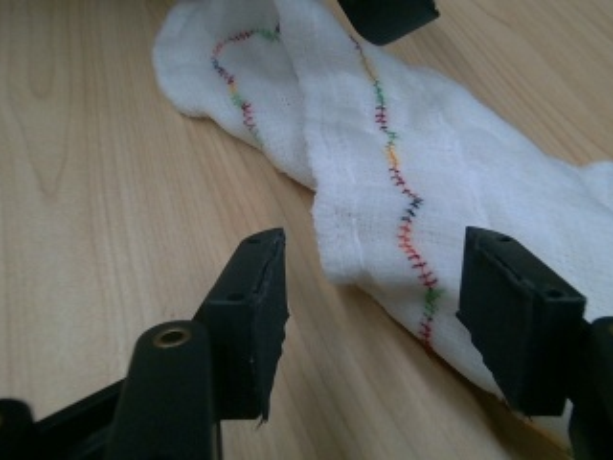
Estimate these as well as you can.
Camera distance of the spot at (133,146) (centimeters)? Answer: 16.0
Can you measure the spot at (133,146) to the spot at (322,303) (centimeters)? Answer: 9.2
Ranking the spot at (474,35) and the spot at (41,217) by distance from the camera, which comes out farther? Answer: spot at (474,35)
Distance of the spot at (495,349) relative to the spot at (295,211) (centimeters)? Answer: 8.9
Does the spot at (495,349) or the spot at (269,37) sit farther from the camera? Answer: spot at (269,37)
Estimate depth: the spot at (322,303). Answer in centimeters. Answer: 13.4
